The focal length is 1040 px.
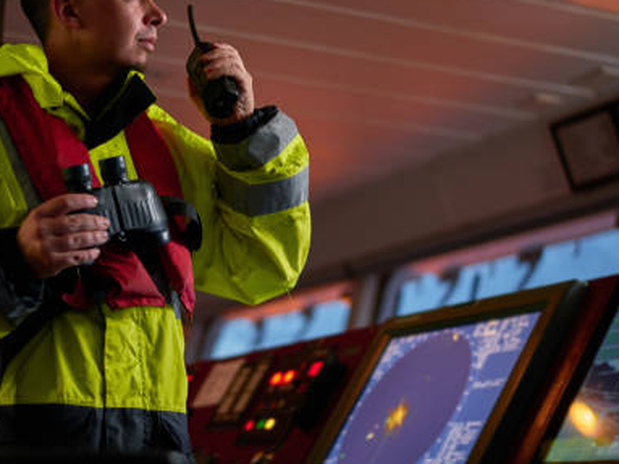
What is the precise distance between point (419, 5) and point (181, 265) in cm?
289

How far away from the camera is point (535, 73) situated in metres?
4.91

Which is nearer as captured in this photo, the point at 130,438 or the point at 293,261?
the point at 130,438

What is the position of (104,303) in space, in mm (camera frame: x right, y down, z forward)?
(-269, 93, 1352)

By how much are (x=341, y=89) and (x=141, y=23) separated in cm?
343

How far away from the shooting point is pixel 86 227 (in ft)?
3.97

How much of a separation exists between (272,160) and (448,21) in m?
2.93

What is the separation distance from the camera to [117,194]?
4.32ft

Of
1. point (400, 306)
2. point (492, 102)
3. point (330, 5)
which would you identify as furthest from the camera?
point (400, 306)

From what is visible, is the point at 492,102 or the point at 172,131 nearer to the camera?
the point at 172,131

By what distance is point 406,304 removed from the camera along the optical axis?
674cm

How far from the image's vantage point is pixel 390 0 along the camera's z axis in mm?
4054

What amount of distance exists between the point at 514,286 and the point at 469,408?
179 inches

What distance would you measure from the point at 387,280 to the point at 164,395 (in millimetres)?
5482

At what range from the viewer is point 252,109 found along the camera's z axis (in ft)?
5.01

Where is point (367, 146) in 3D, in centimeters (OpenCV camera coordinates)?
(32, -48, 585)

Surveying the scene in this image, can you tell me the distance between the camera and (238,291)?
1654mm

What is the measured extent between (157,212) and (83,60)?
35cm

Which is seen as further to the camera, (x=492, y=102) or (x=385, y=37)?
(x=492, y=102)

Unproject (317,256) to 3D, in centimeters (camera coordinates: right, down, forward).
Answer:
(5, 16, 705)

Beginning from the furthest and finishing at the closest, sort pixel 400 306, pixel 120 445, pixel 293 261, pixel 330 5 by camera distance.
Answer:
pixel 400 306
pixel 330 5
pixel 293 261
pixel 120 445

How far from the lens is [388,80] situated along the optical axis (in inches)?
193

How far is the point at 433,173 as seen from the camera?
6092 millimetres
